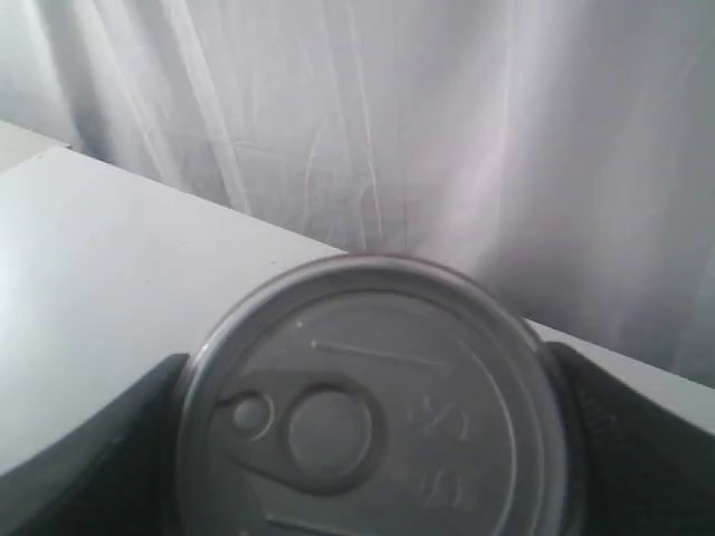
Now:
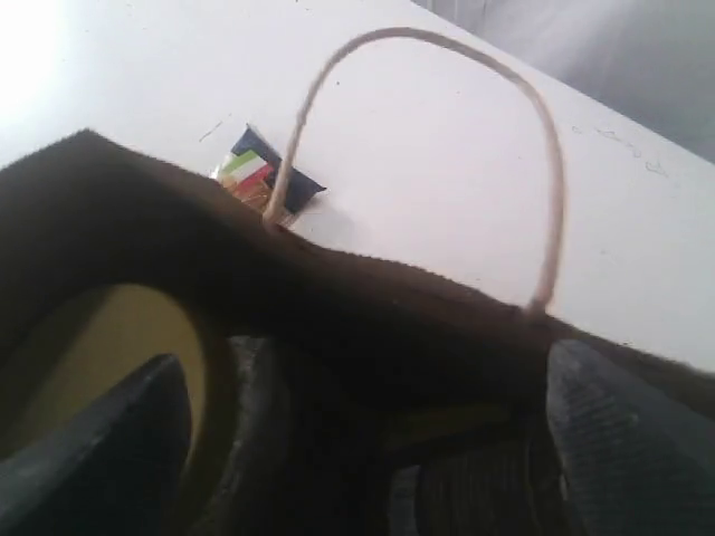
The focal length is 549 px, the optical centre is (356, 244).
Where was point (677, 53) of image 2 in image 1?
[535, 272]
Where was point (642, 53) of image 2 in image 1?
[514, 274]
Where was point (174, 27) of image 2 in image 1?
[185, 295]
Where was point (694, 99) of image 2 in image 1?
[556, 300]
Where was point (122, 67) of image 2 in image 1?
[148, 328]
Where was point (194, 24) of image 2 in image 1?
[200, 290]
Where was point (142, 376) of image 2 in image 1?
on the gripper
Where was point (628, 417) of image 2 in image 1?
on the gripper
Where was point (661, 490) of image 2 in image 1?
on the gripper
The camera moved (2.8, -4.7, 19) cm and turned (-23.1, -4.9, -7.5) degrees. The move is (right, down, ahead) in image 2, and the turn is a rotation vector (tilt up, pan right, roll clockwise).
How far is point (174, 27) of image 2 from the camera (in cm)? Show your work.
Match in image 1: (185, 295)
Lens distortion: small
Without the rotation = (185, 295) rotated by (23.1, 4.9, 7.5) degrees = (238, 49)
Shift in x = 238 - 174 = 64 px
Pixels from centre = 238 - 356 = -118 px
Depth = (focal length * move right - pixels from centre * move ahead) / shift = (549 * 2.8 - (-118) * 19) / 64 = (1537.2 - (-2242)) / 64 = 3779.2 / 64 = 59.0 cm
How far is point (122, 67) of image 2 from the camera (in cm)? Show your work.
Match in image 1: (148, 328)
Lens distortion: small
Without the rotation = (148, 328) rotated by (23.1, 4.9, 7.5) degrees = (201, 79)
Shift in x = 201 - 122 = 79 px
Pixels from centre = 201 - 356 = -155 px
Depth = (focal length * move right - pixels from centre * move ahead) / shift = (549 * 2.8 - (-155) * 19) / 79 = (1537.2 - (-2945)) / 79 = 4482.2 / 79 = 56.7 cm
